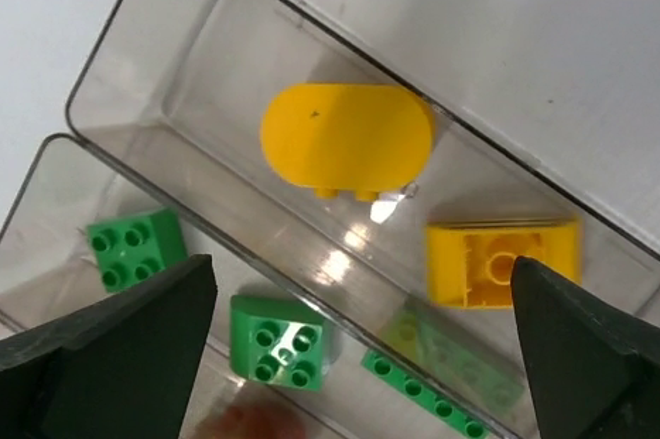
1. Suppose the image is rotated so its left edge becomes the top edge. Would the smaller yellow lego at (472, 257) be below or above the green lego at (139, 246)?
Below.
2. Going straight to the green lego at (139, 246) from the smaller yellow lego at (472, 257), does the wrist move toward the image's left or right side?
Left.
